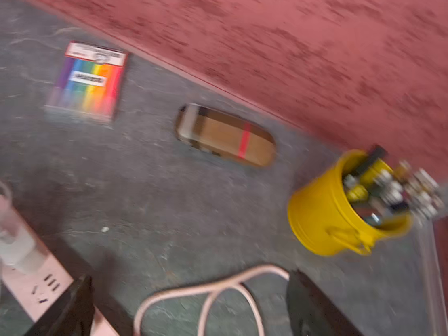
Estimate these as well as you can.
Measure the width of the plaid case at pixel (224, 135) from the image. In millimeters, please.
65mm
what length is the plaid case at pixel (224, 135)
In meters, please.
0.160m
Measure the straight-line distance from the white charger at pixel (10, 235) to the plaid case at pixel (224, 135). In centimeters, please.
28.5cm
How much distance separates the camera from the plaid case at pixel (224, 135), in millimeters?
409mm
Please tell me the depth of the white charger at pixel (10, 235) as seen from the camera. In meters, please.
0.228m
